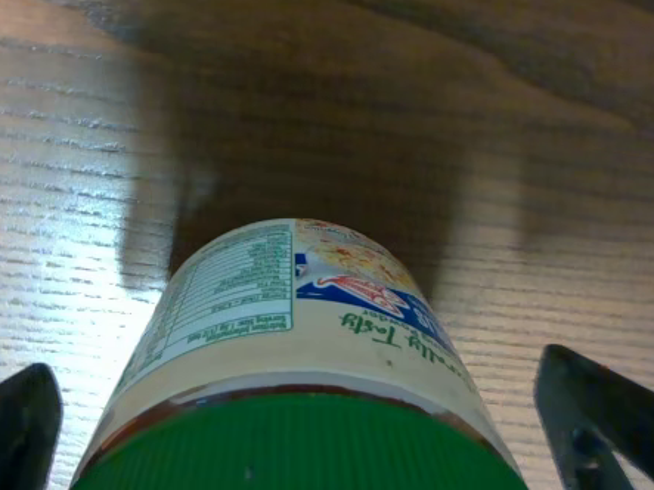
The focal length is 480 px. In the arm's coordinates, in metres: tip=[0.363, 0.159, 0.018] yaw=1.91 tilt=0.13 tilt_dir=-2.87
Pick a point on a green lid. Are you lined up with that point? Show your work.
Green lid: pixel (282, 440)
Spot straight below the gripper: (285, 326)
Error right in the picture: about -0.001 m
Error up in the picture: about 0.022 m (measured in the arm's xy plane; from this camera angle, the point appears below the landing spot)
Picture right, in the arm's axes = (cos(yaw), sin(yaw)) = (cos(1.91), sin(1.91)) = (-0.333, 0.943)
Picture up, in the arm's axes = (-sin(yaw), cos(yaw)) = (-0.943, -0.333)
Move = error right * picture right + error up * picture up = -0.001 * (-0.333, 0.943) + 0.022 * (-0.943, -0.333) = (-0.020, -0.008) m
Target = tip + move = (0.363, 0.159) + (-0.020, -0.008) = (0.343, 0.151) m
Distance to move = sqrt((-0.020)^2 + (-0.008)^2) = 0.022 m
Lined up (within 0.02 m)? 0.022 >= 0.02, so no
